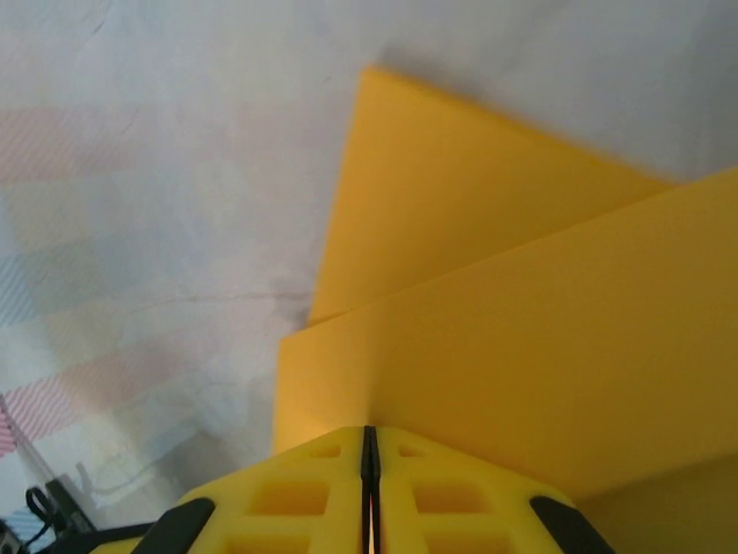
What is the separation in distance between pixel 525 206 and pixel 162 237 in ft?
0.38

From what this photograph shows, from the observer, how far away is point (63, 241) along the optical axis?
206 mm

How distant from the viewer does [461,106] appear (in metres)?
0.06

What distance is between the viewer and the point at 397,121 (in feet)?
0.23

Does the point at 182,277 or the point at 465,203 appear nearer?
the point at 465,203

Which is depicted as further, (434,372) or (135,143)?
(135,143)

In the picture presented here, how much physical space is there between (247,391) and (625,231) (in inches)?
4.29

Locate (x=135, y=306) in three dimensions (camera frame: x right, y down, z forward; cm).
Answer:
(-8.6, 1.0, 16.9)

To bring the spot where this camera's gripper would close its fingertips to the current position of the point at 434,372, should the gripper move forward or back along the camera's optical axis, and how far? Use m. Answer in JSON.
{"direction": "back", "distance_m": 0.020}

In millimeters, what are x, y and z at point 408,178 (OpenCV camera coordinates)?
(7, -16, 73)

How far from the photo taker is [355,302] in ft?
0.29

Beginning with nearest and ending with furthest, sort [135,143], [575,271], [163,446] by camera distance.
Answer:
1. [575,271]
2. [135,143]
3. [163,446]

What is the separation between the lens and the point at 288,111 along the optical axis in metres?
0.09

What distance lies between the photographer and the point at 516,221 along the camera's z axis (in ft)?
0.20

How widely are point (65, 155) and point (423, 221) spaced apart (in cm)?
16.3

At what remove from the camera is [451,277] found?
0.07 metres

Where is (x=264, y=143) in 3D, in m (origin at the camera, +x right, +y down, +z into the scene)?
(-0.021, -0.028, 0.094)

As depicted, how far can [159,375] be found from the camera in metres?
0.17

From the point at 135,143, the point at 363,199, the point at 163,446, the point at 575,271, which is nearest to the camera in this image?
the point at 575,271

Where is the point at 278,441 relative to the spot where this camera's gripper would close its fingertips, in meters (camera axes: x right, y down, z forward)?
(-0.024, 0.007, 0.024)

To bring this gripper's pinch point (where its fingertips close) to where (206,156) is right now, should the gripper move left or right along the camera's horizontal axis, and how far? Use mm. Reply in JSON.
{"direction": "left", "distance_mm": 39}

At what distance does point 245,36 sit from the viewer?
0.09 metres

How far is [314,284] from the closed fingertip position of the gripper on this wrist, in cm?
3.6

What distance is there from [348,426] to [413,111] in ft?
0.20

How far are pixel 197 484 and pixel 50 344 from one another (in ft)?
0.58

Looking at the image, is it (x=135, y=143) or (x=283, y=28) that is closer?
(x=283, y=28)

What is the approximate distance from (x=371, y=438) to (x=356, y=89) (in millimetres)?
61
